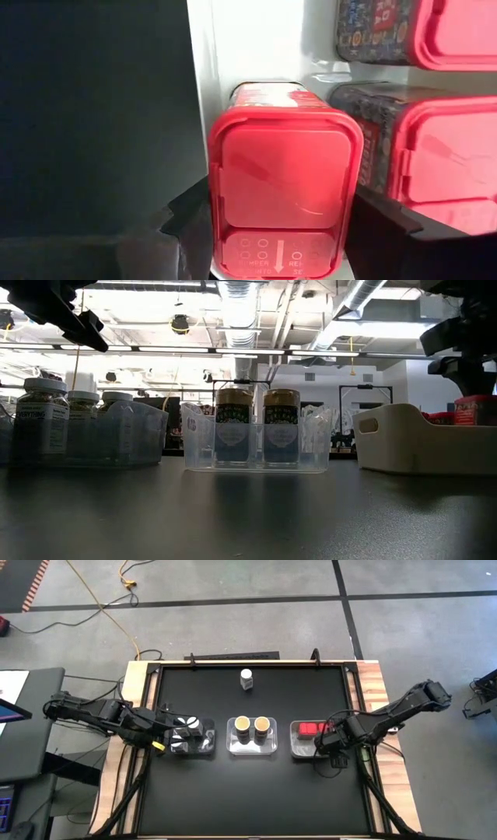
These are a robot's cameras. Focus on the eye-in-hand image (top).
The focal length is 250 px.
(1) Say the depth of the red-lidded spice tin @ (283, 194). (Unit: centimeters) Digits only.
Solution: 7.9
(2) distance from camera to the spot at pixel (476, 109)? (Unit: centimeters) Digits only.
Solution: 8.5
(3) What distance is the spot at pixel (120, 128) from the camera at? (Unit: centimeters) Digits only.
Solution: 16.3
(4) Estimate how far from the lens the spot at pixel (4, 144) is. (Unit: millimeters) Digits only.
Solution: 162
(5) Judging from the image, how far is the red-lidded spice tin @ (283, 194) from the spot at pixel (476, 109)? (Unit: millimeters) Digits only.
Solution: 73
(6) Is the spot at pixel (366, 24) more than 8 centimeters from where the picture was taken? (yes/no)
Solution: yes
